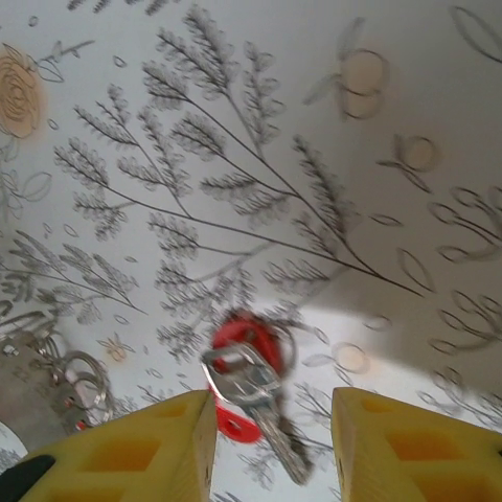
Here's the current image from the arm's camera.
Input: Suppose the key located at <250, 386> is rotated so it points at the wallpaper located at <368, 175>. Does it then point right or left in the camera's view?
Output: right
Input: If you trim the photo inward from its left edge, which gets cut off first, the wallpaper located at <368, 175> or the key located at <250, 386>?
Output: the key
